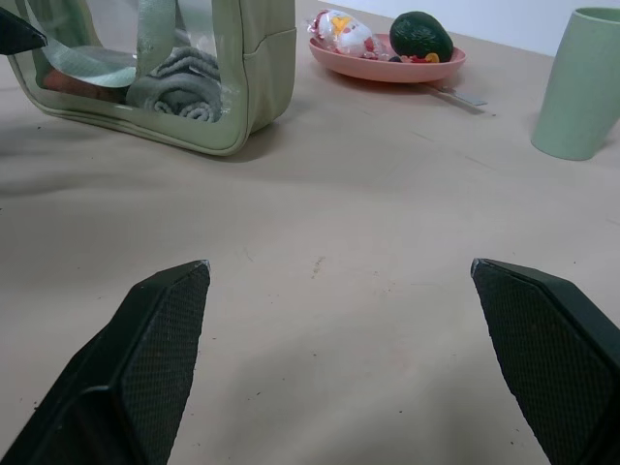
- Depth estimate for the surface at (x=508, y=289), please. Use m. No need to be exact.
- The depth of the surface at (x=508, y=289) is 0.08 m.
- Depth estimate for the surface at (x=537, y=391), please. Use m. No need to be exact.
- The depth of the surface at (x=537, y=391) is 0.07 m.
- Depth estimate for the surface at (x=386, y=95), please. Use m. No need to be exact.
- The depth of the surface at (x=386, y=95) is 0.42 m.
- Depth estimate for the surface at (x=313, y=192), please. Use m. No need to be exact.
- The depth of the surface at (x=313, y=192) is 0.27 m.
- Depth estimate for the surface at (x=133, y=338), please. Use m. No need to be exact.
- The depth of the surface at (x=133, y=338) is 0.06 m.
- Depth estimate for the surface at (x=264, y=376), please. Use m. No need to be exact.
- The depth of the surface at (x=264, y=376) is 0.16 m.
